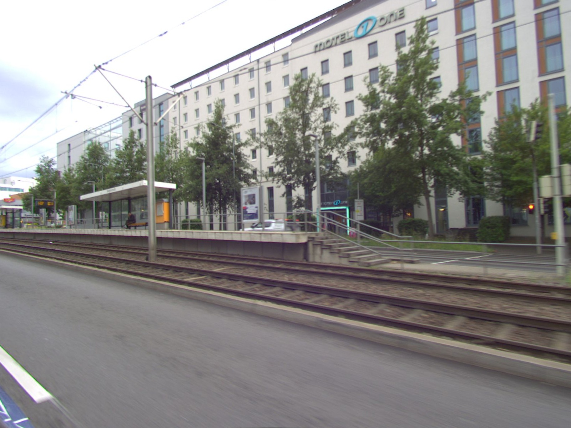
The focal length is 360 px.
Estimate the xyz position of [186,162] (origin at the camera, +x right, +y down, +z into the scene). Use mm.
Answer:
(-10819, -5457, 38531)

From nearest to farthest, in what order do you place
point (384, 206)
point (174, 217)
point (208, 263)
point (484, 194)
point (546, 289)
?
point (546, 289) → point (208, 263) → point (174, 217) → point (484, 194) → point (384, 206)

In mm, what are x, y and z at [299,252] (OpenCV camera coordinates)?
(561, 1514, 14322)

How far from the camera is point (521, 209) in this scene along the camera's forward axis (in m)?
29.3

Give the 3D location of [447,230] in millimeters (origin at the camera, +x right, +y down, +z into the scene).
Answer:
(14525, 1476, 32492)

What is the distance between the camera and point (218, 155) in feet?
123

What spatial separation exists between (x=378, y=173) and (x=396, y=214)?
965cm

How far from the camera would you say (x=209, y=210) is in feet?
138

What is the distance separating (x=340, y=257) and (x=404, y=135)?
1204cm

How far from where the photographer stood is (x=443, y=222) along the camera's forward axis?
1348 inches

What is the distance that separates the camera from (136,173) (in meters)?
53.1

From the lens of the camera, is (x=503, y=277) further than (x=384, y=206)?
No

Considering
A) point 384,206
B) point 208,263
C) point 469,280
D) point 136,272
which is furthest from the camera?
point 384,206

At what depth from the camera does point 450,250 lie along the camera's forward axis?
22.0 meters

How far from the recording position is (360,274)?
35.7 feet

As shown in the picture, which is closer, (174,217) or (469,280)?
(469,280)

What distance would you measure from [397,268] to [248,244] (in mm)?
6945

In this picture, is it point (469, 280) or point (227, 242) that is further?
point (227, 242)

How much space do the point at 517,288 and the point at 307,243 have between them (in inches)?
286

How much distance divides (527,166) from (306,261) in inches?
718

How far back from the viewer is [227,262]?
47.4 feet

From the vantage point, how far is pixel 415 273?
394 inches

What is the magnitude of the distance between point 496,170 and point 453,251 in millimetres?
7605
